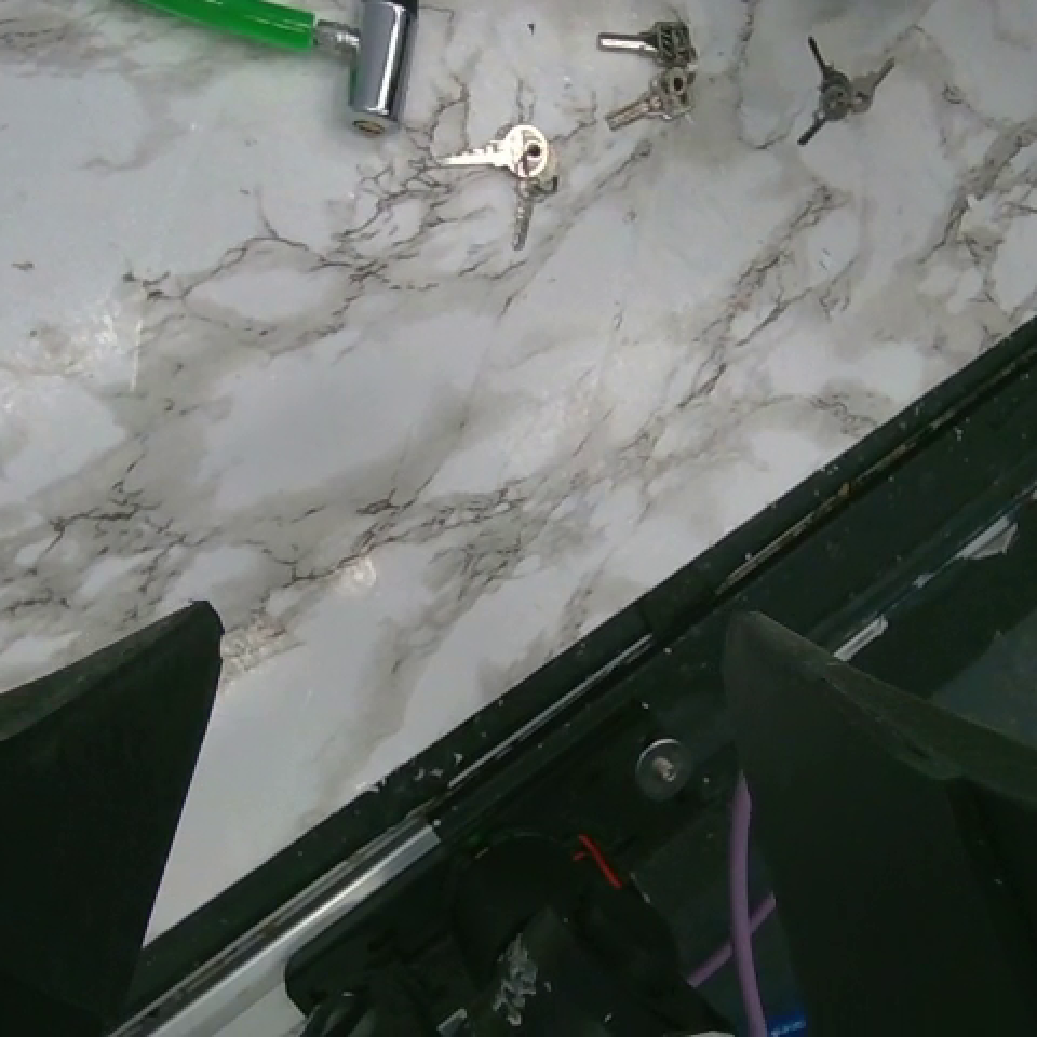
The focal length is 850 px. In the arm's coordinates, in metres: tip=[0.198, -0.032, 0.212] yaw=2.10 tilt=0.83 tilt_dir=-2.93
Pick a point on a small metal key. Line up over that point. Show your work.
Small metal key: at (666, 98)
Going straight down, the gripper lands at: (328, 527)
Gap right in the image ≈ 0.143 m
Gap up in the image ≈ 0.179 m
Image right, in the arm's axes = (cos(yaw), sin(yaw)) = (cos(2.10), sin(2.10)) = (-0.505, 0.863)
Image up, in the arm's axes = (-sin(yaw), cos(yaw)) = (-0.863, -0.505)
Move = gap right × image right + gap up × image up = 0.143 × (-0.505, 0.863) + 0.179 × (-0.863, -0.505) = (-0.227, 0.033) m
Target = tip + move = (0.198, -0.032) + (-0.227, 0.033) = (-0.029, 0.001) m
Distance to move = √((-0.227)² + 0.033²) = 0.229 m
Lined up before moving (within 0.02 m)? 0.229 ≥ 0.02, so no
